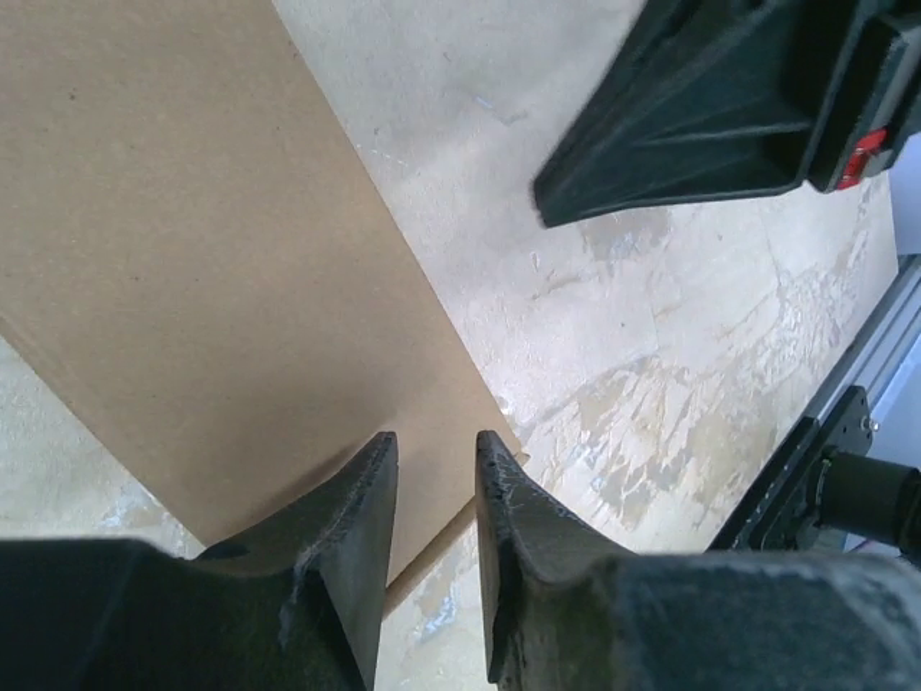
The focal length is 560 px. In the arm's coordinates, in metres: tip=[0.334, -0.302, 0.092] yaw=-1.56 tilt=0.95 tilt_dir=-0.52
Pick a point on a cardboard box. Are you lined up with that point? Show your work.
Cardboard box: at (216, 288)
Where the gripper would land if lowered straight down: (394, 430)
Error right in the picture ≈ -0.051 m
Error up in the picture ≈ 0.040 m
Picture right, in the arm's axes = (cos(yaw), sin(yaw)) = (cos(-1.56), sin(-1.56)) = (0.011, -1.000)
Picture up, in the arm's axes = (-sin(yaw), cos(yaw)) = (1.000, 0.011)
Move = error right × picture right + error up × picture up = -0.051 × (0.011, -1.000) + 0.040 × (1.000, 0.011) = (0.039, 0.051) m
Goal = tip + move = (0.334, -0.302) + (0.039, 0.051) = (0.373, -0.251) m
Distance to move = √(0.039² + 0.051²) = 0.064 m
Lined up (within 0.02 m)? 0.064 ≥ 0.02, so no
